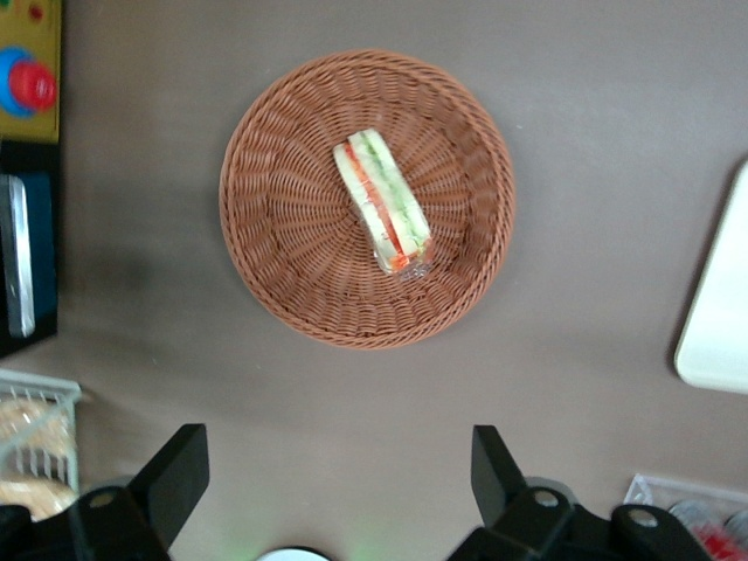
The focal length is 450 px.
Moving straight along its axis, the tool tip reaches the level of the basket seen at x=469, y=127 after 29.5 centimetres.
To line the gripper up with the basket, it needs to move 10.1 centimetres right.
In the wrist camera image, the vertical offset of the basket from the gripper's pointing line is 15.6 centimetres up.
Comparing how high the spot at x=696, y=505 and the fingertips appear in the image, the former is lower.
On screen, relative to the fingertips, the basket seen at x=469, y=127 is higher.
